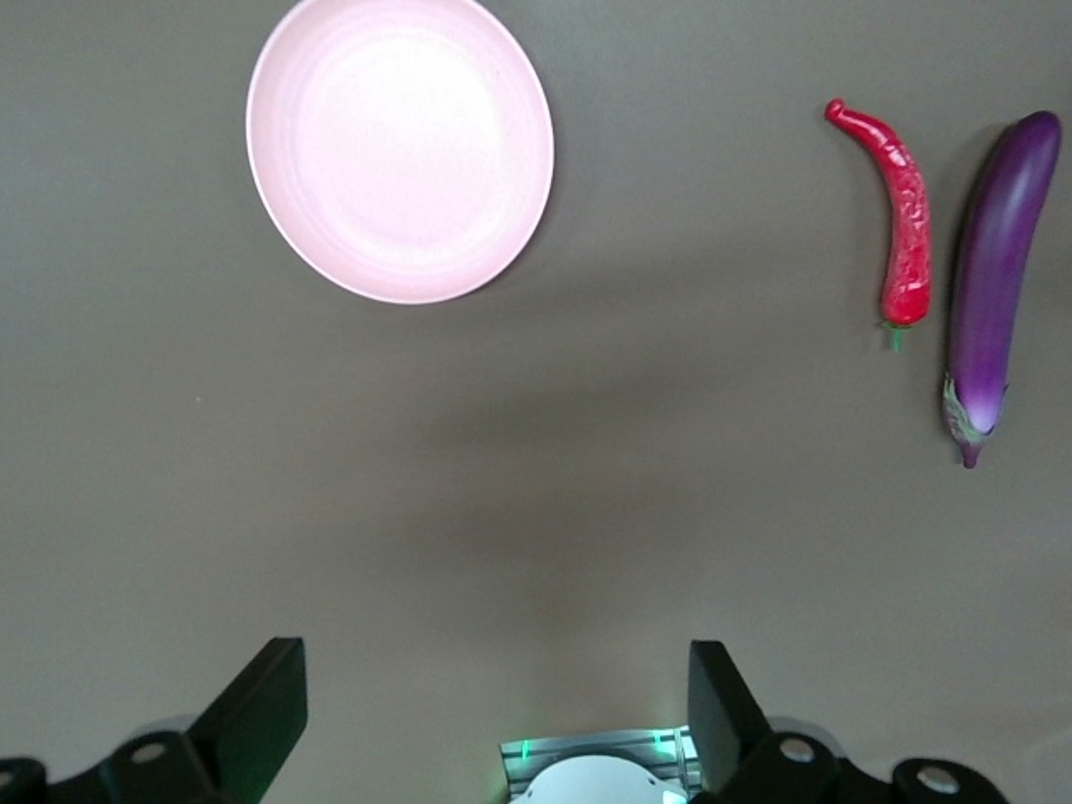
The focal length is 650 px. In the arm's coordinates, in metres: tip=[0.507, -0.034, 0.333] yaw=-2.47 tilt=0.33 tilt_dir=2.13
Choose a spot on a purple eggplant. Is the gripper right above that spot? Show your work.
Purple eggplant: pixel (1017, 171)
Spot straight below the gripper: (542, 307)
Offset right in the picture ≈ 0.302 m
Offset up in the picture ≈ 0.089 m
Picture right, in the arm's axes = (cos(yaw), sin(yaw)) = (cos(-2.47), sin(-2.47)) = (-0.783, -0.622)
Picture up, in the arm's axes = (-sin(yaw), cos(yaw)) = (0.622, -0.783)
Move = offset right × picture right + offset up × picture up = 0.302 × (-0.783, -0.622) + 0.089 × (0.622, -0.783) = (-0.181, -0.258) m
Target = tip + move = (0.507, -0.034) + (-0.181, -0.258) = (0.326, -0.292) m
Length of the move = √((-0.181)² + (-0.258)²) = 0.315 m
Lined up (within 0.02 m)? 0.315 ≥ 0.02, so no
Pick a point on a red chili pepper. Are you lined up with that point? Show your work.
Red chili pepper: pixel (907, 293)
Spot straight below the gripper: (542, 307)
Offset right in the picture ≈ 0.252 m
Offset up in the picture ≈ 0.010 m
Picture right, in the arm's axes = (cos(yaw), sin(yaw)) = (cos(-2.47), sin(-2.47)) = (-0.783, -0.622)
Picture up, in the arm's axes = (-sin(yaw), cos(yaw)) = (0.622, -0.783)
Move = offset right × picture right + offset up × picture up = 0.252 × (-0.783, -0.622) + 0.010 × (0.622, -0.783) = (-0.191, -0.165) m
Target = tip + move = (0.507, -0.034) + (-0.191, -0.165) = (0.316, -0.199) m
Length of the move = √((-0.191)² + (-0.165)²) = 0.252 m
Lined up (within 0.02 m)? 0.252 ≥ 0.02, so no
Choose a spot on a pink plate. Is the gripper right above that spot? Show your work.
Pink plate: pixel (399, 138)
Spot straight below the gripper: (542, 307)
Offset right in the picture ≈ -0.093 m
Offset up in the picture ≈ 0.116 m
Picture right, in the arm's axes = (cos(yaw), sin(yaw)) = (cos(-2.47), sin(-2.47)) = (-0.783, -0.622)
Picture up, in the arm's axes = (-sin(yaw), cos(yaw)) = (0.622, -0.783)
Move = offset right × picture right + offset up × picture up = -0.093 × (-0.783, -0.622) + 0.116 × (0.622, -0.783) = (0.145, -0.033) m
Target = tip + move = (0.507, -0.034) + (0.145, -0.033) = (0.652, -0.067) m
Length of the move = √(0.145² + (-0.033)²) = 0.149 m
Lined up (within 0.02 m)? 0.149 ≥ 0.02, so no
